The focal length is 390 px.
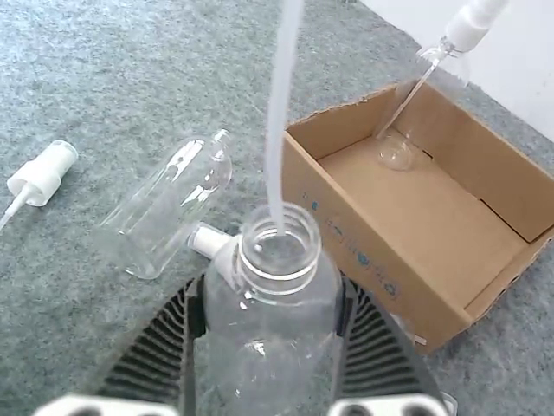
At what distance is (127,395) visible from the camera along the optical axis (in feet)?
0.27

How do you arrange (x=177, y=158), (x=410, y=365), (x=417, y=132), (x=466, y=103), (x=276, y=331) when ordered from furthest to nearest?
(x=466, y=103), (x=417, y=132), (x=177, y=158), (x=276, y=331), (x=410, y=365)

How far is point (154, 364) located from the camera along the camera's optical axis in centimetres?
9.1

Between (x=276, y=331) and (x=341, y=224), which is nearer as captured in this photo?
(x=276, y=331)

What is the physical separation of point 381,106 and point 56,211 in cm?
24.9

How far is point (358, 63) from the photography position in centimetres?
42.2

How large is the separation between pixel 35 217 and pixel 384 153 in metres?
0.26

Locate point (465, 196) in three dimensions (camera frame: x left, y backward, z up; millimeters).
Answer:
(-150, -327, 10)

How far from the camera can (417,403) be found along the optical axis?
0.08 metres

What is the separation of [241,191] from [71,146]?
0.12 meters

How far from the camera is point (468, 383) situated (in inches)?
9.24

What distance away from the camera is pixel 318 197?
0.800ft

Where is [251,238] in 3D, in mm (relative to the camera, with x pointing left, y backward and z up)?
(10, -112, -9)

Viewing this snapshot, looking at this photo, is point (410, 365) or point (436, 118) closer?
point (410, 365)

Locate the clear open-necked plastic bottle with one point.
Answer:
[273, 303]

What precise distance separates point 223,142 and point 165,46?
13.2 centimetres

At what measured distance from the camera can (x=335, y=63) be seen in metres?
0.41

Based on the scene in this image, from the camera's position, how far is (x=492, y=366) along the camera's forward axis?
0.24 m
